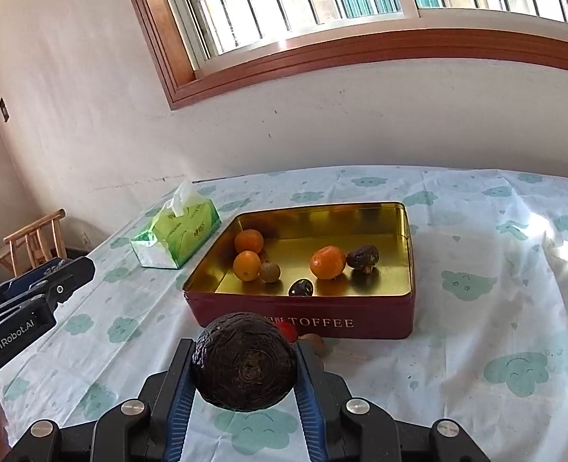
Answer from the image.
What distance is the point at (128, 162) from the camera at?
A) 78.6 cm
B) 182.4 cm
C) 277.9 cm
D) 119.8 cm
D
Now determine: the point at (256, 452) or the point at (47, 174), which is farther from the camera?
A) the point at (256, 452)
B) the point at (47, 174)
B
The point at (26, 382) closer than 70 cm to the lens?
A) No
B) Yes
B
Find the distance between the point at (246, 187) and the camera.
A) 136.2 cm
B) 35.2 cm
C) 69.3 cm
C
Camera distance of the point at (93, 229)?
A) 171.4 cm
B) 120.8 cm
A
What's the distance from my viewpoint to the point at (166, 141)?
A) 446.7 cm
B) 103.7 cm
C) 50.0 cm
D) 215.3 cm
B
